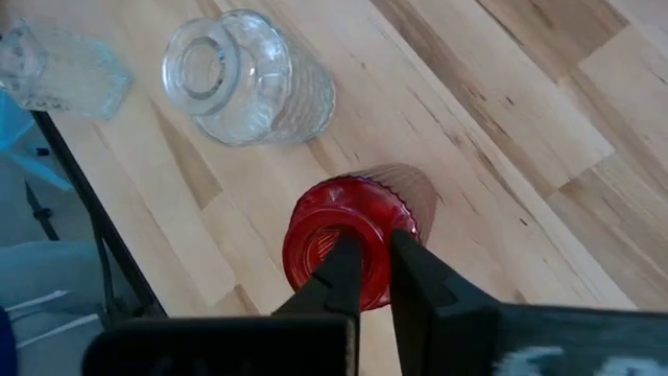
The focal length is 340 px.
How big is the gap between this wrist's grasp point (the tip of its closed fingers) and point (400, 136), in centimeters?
12.9

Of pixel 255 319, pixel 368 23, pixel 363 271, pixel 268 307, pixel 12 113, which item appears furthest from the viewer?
pixel 12 113

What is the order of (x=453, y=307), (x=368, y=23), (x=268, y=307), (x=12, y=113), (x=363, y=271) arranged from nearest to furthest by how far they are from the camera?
(x=453, y=307) → (x=363, y=271) → (x=368, y=23) → (x=268, y=307) → (x=12, y=113)

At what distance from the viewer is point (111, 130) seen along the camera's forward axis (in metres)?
0.321

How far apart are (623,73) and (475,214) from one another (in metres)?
0.107

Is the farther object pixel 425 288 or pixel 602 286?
pixel 602 286

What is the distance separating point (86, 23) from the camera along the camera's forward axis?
32.0 cm

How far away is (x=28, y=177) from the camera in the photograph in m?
1.768

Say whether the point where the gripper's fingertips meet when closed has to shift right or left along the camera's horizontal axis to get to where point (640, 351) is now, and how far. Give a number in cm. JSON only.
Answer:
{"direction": "right", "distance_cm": 2.1}

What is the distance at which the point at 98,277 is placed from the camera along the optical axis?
0.341 meters

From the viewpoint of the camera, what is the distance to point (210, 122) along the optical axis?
0.553 ft

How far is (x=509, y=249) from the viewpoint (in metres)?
0.206

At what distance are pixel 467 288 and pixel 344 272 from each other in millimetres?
26

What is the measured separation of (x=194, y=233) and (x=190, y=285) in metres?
0.049

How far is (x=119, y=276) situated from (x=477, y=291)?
36.1 cm

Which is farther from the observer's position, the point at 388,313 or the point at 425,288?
the point at 388,313

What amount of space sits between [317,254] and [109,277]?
1.041 ft

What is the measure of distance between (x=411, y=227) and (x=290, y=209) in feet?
0.520

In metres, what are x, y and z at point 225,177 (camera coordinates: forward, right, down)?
(0.276, -0.093, -0.009)

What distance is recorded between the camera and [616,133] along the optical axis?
0.596 feet

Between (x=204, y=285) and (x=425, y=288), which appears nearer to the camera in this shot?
(x=425, y=288)

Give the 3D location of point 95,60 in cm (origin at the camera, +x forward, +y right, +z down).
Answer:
(29.0, -21.2, -11.1)

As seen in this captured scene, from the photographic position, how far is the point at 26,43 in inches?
9.77

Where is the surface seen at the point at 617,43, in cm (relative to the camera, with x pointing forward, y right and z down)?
(17.8, 14.7, -7.7)

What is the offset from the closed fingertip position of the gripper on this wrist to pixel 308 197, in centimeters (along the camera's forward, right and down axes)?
(0.5, -2.1, -1.5)

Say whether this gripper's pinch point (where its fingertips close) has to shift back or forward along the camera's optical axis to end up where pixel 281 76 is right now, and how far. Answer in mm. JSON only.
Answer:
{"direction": "forward", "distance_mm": 60}

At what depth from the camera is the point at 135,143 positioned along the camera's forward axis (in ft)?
1.019
